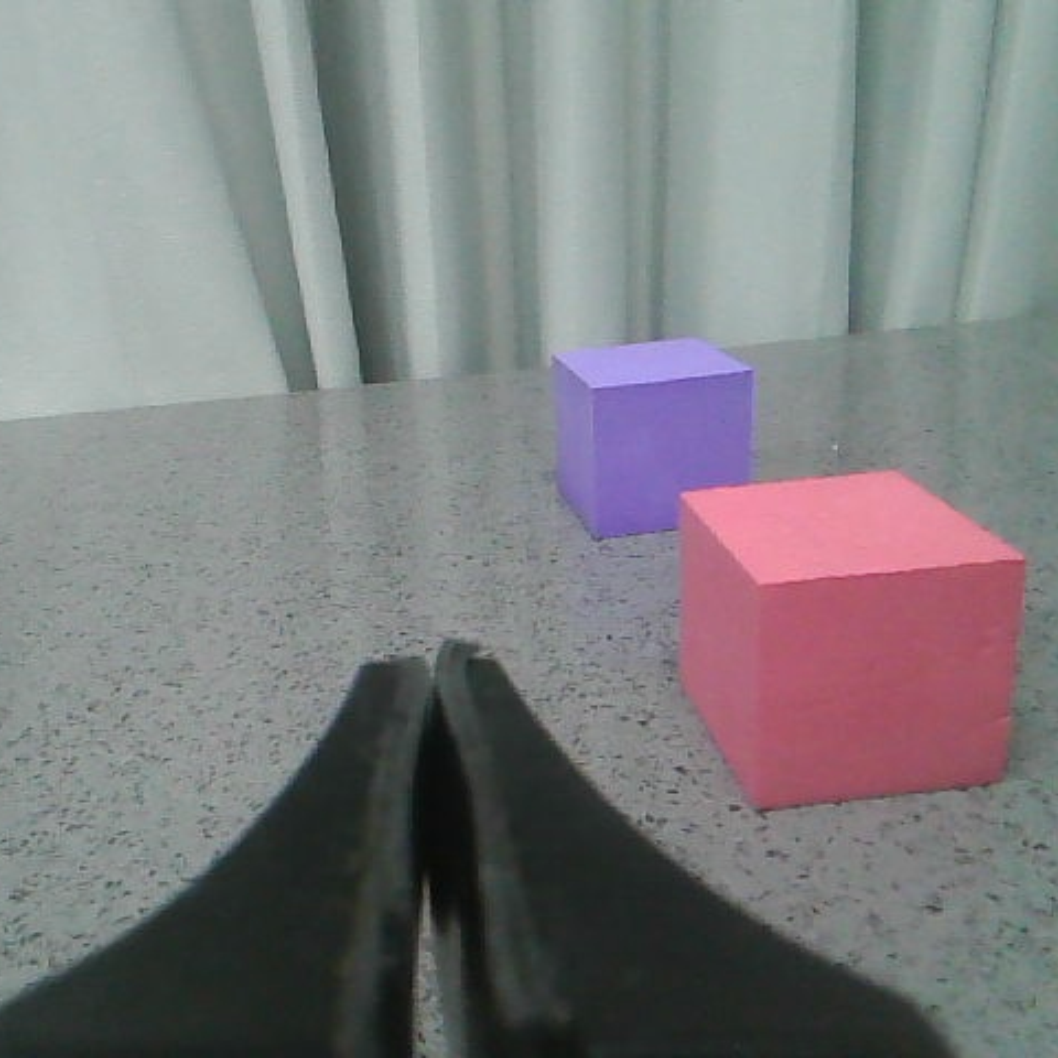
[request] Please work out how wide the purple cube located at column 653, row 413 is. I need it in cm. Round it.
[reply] 8cm
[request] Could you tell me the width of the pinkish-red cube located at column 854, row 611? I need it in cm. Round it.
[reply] 8cm
